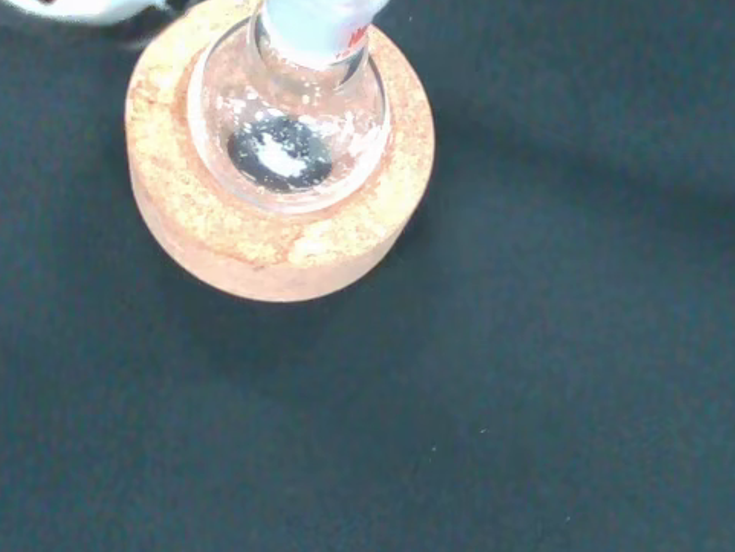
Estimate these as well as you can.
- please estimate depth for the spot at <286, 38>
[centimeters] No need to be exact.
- It's about 19 cm away.
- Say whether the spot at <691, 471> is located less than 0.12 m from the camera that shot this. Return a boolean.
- false
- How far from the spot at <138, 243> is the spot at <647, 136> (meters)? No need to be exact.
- Approximately 0.16 m.
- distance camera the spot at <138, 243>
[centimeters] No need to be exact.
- About 25 cm from the camera.
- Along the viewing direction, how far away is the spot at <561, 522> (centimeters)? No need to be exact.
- Looks like 25 cm.
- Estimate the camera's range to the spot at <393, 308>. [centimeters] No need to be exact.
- The camera is 26 cm from the spot at <393, 308>.
